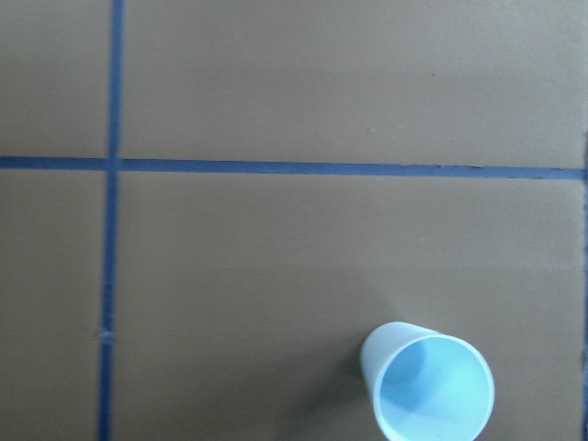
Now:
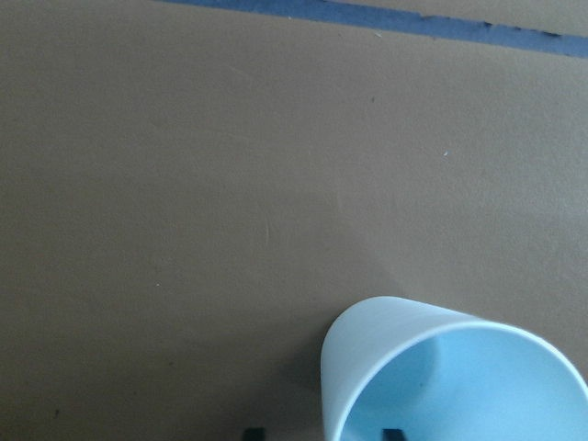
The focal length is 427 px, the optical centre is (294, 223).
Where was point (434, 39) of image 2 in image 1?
[409, 177]
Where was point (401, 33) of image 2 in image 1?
[391, 176]
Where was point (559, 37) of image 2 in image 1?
[481, 168]
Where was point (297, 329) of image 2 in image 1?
[347, 343]
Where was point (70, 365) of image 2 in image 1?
[226, 372]
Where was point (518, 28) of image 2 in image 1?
[456, 166]
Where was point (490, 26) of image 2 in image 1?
[440, 166]
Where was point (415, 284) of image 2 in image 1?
[410, 313]
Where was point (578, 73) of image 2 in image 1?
[493, 187]
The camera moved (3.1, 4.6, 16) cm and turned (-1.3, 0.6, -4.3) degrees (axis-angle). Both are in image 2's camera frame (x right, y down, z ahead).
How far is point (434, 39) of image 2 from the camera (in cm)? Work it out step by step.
Match in image 1: (409, 177)
Lens distortion: small
With the camera's turn undone = (409, 177) rotated by (1.3, -0.6, 4.3) degrees = (408, 176)
Shift in y = 176 - 39 = 137 px
Pixels from centre = 176 - 223 = -47 px
Depth = (focal length * move down - pixels from centre * move ahead) / shift = (427 * 4.6 - (-47) * 16) / 137 = (1964.2 - (-752)) / 137 = 2716.2 / 137 = 19.8 cm
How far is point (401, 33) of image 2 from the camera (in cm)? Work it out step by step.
Match in image 1: (391, 176)
Lens distortion: small
With the camera's turn undone = (391, 176) rotated by (1.3, -0.6, 4.3) degrees = (390, 174)
Shift in y = 174 - 33 = 141 px
Pixels from centre = 174 - 223 = -49 px
Depth = (focal length * move down - pixels from centre * move ahead) / shift = (427 * 4.6 - (-49) * 16) / 141 = (1964.2 - (-784)) / 141 = 2748.2 / 141 = 19.5 cm
